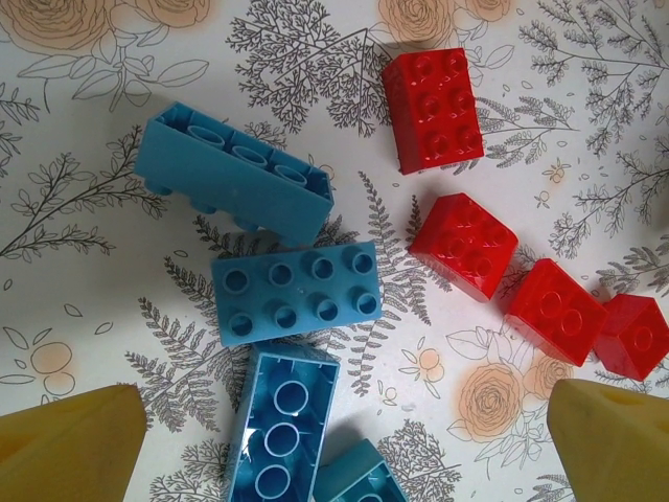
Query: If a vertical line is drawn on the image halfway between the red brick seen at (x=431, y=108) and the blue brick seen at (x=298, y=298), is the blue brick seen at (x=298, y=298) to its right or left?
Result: Left.
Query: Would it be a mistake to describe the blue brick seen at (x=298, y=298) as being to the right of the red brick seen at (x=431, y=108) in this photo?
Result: Yes.
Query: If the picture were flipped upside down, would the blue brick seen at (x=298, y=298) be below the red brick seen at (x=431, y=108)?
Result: No.
